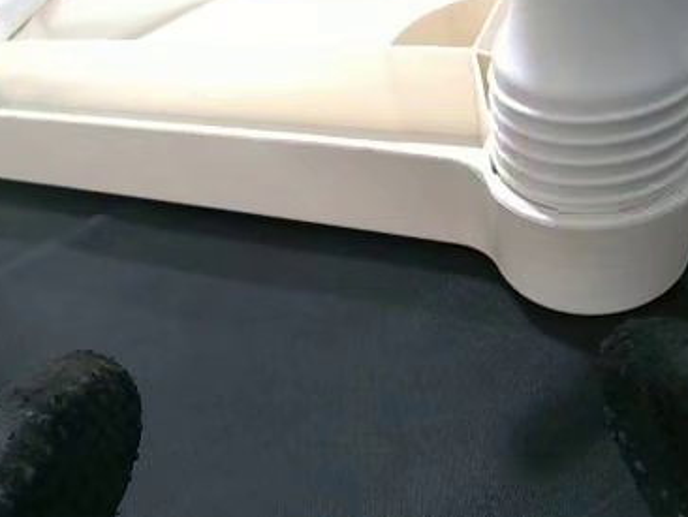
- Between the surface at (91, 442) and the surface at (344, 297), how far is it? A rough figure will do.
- 12 cm
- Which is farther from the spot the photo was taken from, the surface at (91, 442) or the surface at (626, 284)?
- the surface at (626, 284)
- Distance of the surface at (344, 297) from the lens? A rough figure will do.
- 20 cm
